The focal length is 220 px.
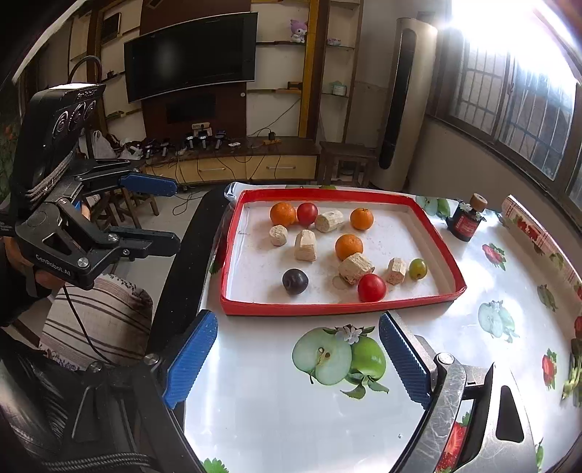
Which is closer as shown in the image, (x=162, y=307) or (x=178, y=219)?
(x=162, y=307)

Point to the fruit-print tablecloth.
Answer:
[490,320]

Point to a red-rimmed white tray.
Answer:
(338, 308)

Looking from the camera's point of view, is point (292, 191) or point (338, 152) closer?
point (292, 191)

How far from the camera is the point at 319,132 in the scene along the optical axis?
1.874m

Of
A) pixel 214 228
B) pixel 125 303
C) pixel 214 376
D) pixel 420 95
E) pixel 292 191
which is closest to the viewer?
pixel 214 376

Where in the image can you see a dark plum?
(294, 281)

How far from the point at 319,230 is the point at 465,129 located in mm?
1857

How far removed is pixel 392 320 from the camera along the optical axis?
99mm

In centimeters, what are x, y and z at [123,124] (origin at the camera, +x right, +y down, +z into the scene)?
(-181.6, -132.0, 153.1)

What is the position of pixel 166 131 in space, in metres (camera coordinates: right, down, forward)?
(-1.285, -1.174, 1.706)

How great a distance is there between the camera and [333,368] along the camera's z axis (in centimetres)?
18.8

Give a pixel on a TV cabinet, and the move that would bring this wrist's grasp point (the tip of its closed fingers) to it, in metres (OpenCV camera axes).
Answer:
(232, 166), offset (-0.519, -0.717, 1.552)

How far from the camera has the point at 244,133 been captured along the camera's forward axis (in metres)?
1.872

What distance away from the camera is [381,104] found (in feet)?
5.254

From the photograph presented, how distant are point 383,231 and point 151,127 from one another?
2369 millimetres

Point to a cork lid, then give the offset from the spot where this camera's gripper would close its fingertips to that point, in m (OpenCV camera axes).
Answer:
(478, 202), offset (0.323, -0.123, 0.167)

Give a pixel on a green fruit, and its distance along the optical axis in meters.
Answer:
(417,269), 0.257 meters

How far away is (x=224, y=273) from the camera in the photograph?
0.220 meters

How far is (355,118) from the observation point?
173.4 cm

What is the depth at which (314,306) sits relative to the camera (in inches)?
8.05

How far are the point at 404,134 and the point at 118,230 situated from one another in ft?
6.667

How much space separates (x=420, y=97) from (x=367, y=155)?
31.04 inches
